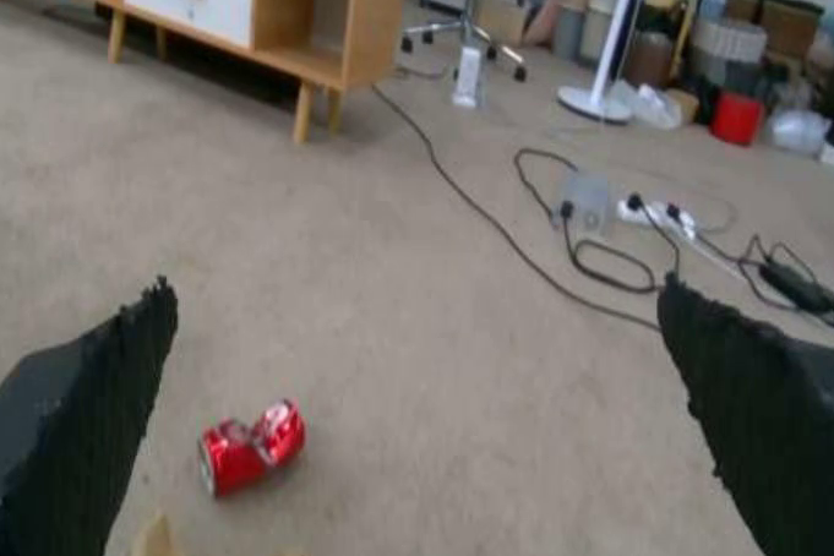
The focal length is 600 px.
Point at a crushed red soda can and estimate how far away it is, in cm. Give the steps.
Location: (251, 445)
Edges: (202, 467), (304, 426)
Size in pixels = sqrt((304 - 202)^2 + (467 - 426)^2) = 110 px
Real size ≈ 12.7 cm
Distance from the camera = focal length * real size / size in pixels = 600 * 12.7 / 110 = 69.3 cm
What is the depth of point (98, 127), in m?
1.425
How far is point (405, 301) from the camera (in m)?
1.093
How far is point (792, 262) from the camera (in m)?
1.647
